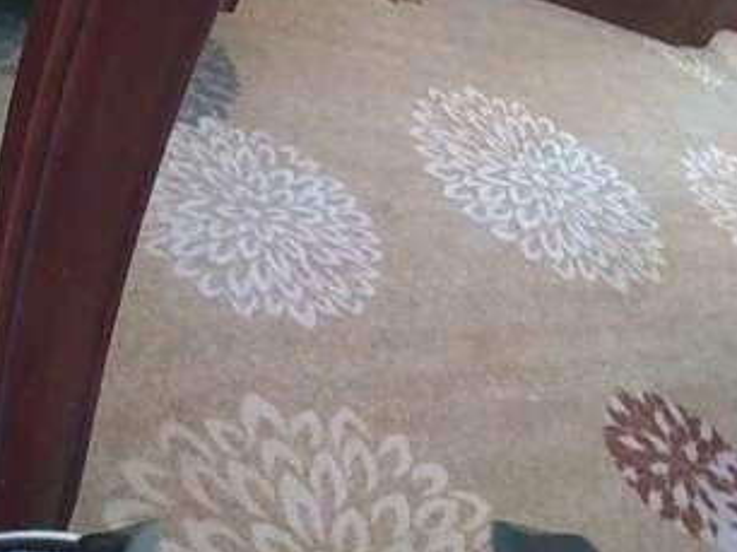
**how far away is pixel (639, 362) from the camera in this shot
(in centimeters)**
123 centimetres

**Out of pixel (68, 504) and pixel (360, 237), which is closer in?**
pixel (68, 504)

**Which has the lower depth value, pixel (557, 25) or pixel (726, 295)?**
pixel (726, 295)

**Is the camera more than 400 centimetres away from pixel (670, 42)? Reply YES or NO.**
NO

